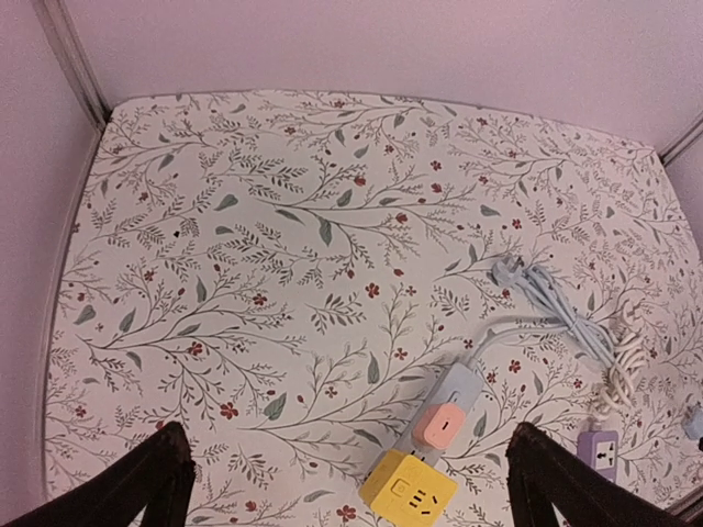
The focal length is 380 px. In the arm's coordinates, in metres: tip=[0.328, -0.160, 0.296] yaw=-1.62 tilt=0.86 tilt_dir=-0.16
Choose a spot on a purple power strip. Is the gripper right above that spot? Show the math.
Purple power strip: pixel (597, 449)
Going straight down, the gripper lands at: (310, 424)
Offset right in the image ≈ 0.340 m
Offset up in the image ≈ -0.059 m
Image right, in the arm's axes = (cos(yaw), sin(yaw)) = (cos(-1.62), sin(-1.62)) = (-0.049, -0.999)
Image up, in the arm's axes = (-sin(yaw), cos(yaw)) = (0.999, -0.049)
Move = offset right × image right + offset up × image up = 0.340 × (-0.049, -0.999) + (-0.059) × (0.999, -0.049) = (-0.076, -0.337) m
Target = tip + move = (0.328, -0.160) + (-0.076, -0.337) = (0.252, -0.497) m
Distance to move = √((-0.076)² + (-0.337)²) = 0.345 m
Lined up (within 0.02 m)? 0.345 ≥ 0.02, so no
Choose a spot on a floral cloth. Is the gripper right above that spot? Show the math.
Floral cloth: pixel (283, 251)
Going straight down, the gripper lands at: (310, 424)
Offset right in the image ≈ -0.038 m
Offset up in the image ≈ 0.192 m
Image right, in the arm's axes = (cos(yaw), sin(yaw)) = (cos(-1.62), sin(-1.62)) = (-0.049, -0.999)
Image up, in the arm's axes = (-sin(yaw), cos(yaw)) = (0.999, -0.049)
Move = offset right × image right + offset up × image up = -0.038 × (-0.049, -0.999) + 0.192 × (0.999, -0.049) = (0.194, 0.029) m
Target = tip + move = (0.328, -0.160) + (0.194, 0.029) = (0.522, -0.131) m
Distance to move = √(0.194² + 0.029²) = 0.196 m
Lined up (within 0.02 m)? 0.196 ≥ 0.02, so no
